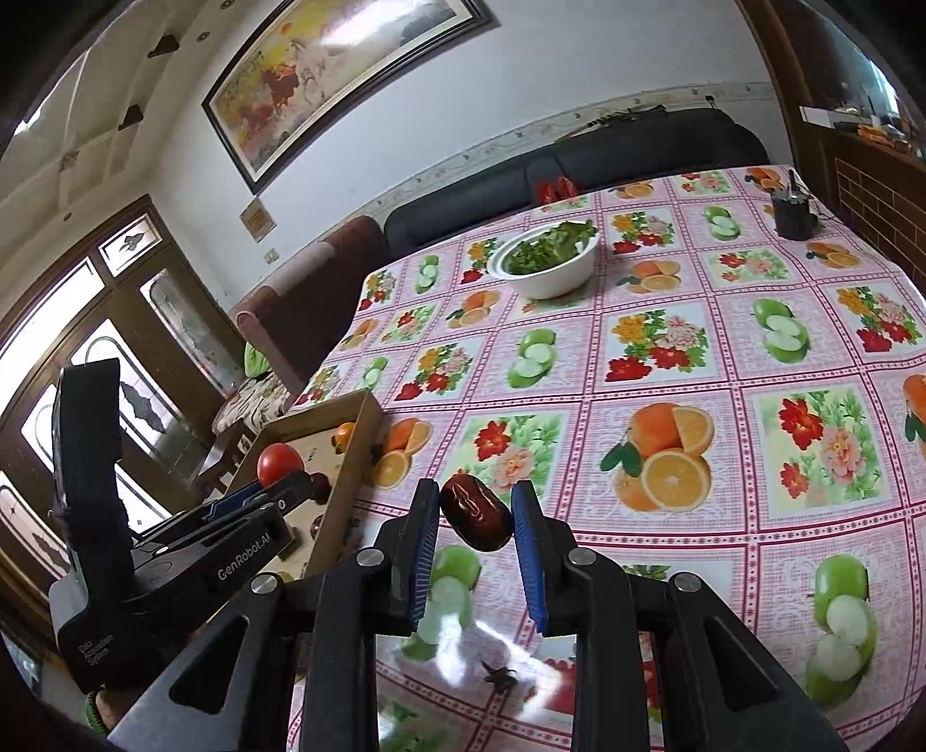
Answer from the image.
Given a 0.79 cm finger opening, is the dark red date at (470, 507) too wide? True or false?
true
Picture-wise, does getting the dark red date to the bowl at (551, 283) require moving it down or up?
up
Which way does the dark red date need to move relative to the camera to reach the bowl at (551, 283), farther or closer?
farther
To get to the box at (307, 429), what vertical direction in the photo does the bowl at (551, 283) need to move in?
down
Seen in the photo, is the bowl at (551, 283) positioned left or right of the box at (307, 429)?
right
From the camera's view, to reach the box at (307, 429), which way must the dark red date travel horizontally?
left
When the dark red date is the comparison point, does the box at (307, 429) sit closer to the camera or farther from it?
farther
